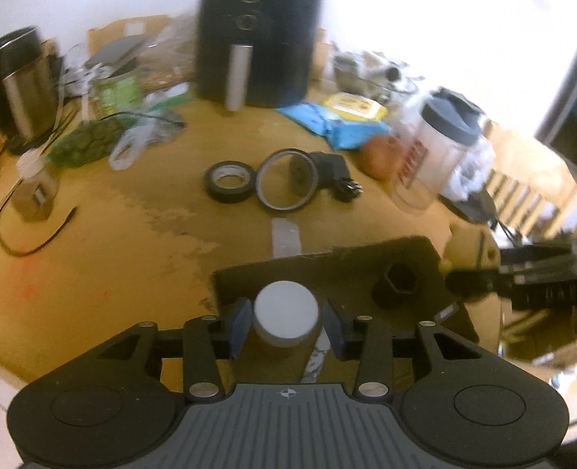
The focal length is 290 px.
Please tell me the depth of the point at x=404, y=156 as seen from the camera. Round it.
40 centimeters

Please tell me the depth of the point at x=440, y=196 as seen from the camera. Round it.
47 centimeters

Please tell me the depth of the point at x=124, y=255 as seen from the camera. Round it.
31 centimeters

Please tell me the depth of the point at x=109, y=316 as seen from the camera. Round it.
26 centimeters

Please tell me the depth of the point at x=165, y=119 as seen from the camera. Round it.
45 centimeters

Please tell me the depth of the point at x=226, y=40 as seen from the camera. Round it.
43 centimeters

